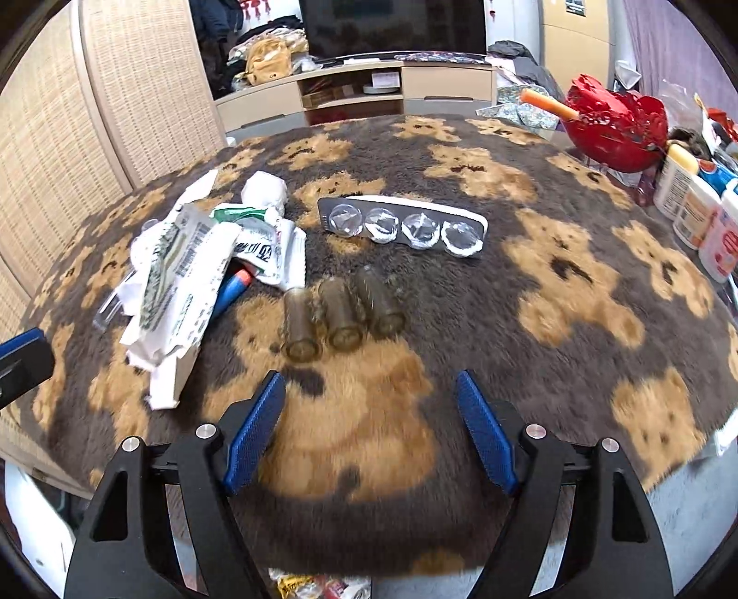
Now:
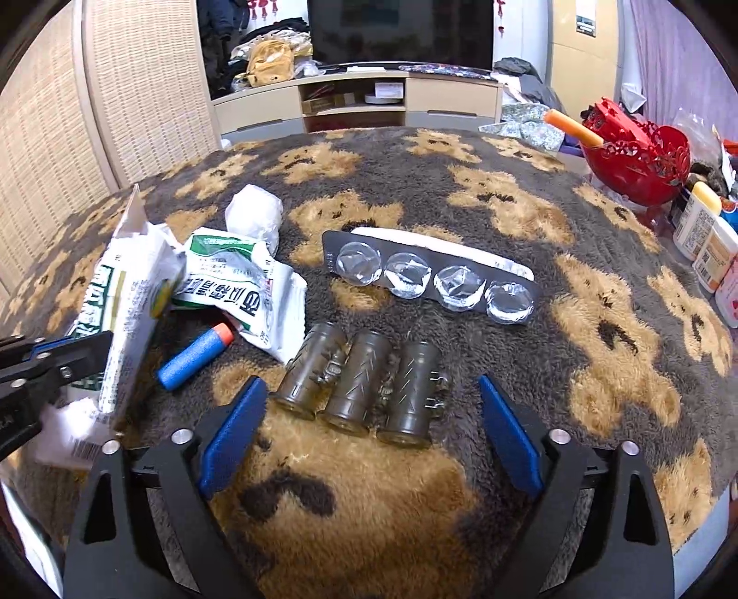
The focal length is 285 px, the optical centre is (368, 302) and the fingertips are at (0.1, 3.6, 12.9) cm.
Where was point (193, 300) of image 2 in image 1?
[220, 254]
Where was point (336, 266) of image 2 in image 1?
[330, 224]
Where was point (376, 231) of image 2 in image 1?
[360, 197]
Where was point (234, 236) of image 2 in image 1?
[249, 206]
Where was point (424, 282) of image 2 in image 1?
[395, 230]
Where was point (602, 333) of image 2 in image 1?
[555, 266]
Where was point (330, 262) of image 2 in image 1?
[325, 222]
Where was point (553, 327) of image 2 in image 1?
[503, 259]
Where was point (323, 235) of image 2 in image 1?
[318, 201]
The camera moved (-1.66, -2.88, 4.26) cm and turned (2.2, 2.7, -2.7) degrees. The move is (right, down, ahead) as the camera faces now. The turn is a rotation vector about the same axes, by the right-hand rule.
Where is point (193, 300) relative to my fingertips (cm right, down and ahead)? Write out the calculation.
Match in image 1: (220, 254)
Lens distortion: too large to triangulate
Depth ≈ 13.1 cm
Right of the camera ≈ -9.3 cm
Down from the camera ≈ -0.1 cm
From the fingertips = (right, down, depth) − fingertips = (-9.3, -0.1, 13.1) − (0.1, 3.6, 12.9) = (-9.4, -3.7, 0.2) cm
Between the fingers? no
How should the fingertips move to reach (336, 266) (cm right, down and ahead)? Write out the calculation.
Match in image 1: (330, 224)
Lens distortion: small
Corrected for the turn = (330, 224) rotated by (-2.2, -2.7, 2.7) degrees = (320, 233)
Shift in y = 233 − 266 = -33 px
Pixels from centre = 233 − 302 = -69 px
Depth = (focal length × move down − pixels from centre × move ahead) / shift = (285 × (-2.88) − (-69) × 4.26) / (-33) = (-820.8 − (-293.94)) / (-33) = -526.86 / (-33) = 16.0 cm
Right of the camera = (x − centre x) × depth / focal length = (336 − 368) × 16.0 / 285 = -1.8 cm
Down from the camera = (y − centre y) × depth / focal length = (266 − 302) × 16.0 / 285 = -2.0 cm
From the fingertips = (right, down, depth) − fingertips = (-1.8, -2.0, 16.0) − (0.1, 3.6, 12.9) = (-1.9, -5.6, 3.1) cm
Between the fingers? no
